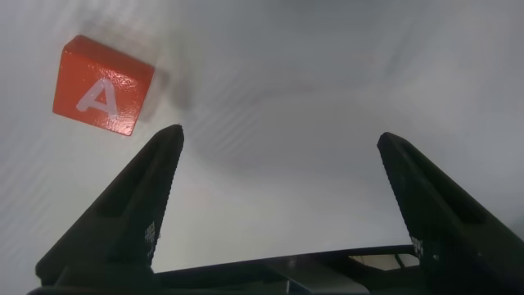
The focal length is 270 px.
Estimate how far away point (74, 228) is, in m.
0.07
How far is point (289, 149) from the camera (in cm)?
15.6
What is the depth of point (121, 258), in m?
0.07
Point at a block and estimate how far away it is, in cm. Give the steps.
Pixel: (104, 78)
Edge pixels: (87, 123), (112, 49)
Apparent size = √((112 − 87)² + (123 − 49)²) = 78 px
Physical size ≈ 3.1 cm
Distance = focal length × physical size / apparent size = 270 × 3.1 / 78 = 10.7 cm
